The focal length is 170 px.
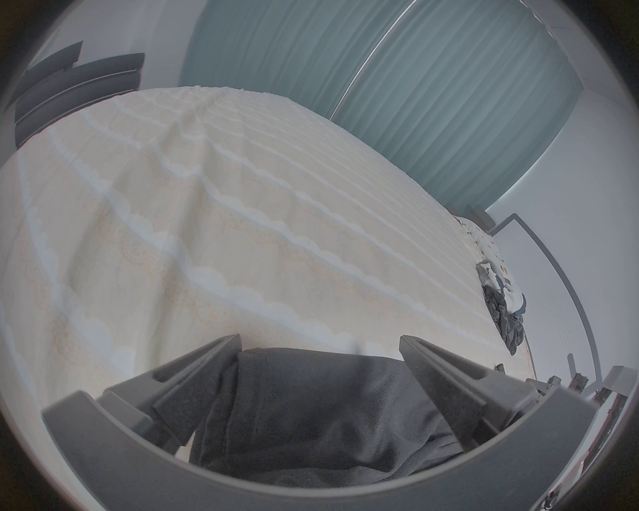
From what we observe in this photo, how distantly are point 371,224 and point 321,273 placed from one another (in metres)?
0.15

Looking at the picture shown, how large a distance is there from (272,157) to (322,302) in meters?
0.23

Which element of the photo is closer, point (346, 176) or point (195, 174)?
point (195, 174)

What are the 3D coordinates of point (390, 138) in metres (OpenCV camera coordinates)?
(0.585, -0.955, 1.186)

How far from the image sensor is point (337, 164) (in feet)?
1.22

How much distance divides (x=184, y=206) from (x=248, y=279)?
86 mm

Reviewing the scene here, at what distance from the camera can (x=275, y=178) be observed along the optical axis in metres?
0.21

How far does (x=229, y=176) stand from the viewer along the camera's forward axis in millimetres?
172

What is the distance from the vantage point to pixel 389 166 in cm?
81.9

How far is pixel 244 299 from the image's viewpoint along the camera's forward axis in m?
0.11

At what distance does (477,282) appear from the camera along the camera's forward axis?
0.47 metres

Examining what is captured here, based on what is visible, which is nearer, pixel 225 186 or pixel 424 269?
pixel 225 186

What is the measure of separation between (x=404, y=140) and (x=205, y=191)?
5.171 ft

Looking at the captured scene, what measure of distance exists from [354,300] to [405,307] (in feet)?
0.26

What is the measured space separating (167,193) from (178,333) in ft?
0.40

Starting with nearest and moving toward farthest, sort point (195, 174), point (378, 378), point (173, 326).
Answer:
point (173, 326)
point (378, 378)
point (195, 174)

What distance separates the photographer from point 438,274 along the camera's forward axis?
0.986 feet

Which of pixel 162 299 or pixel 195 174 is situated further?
pixel 195 174

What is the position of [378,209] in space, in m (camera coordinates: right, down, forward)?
(0.116, -0.090, 0.324)

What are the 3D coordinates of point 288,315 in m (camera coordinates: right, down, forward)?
(-0.022, 0.043, 0.119)

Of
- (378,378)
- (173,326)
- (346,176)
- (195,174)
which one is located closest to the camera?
(173,326)

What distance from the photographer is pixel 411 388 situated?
11.9 centimetres

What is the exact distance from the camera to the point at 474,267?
56.8 cm
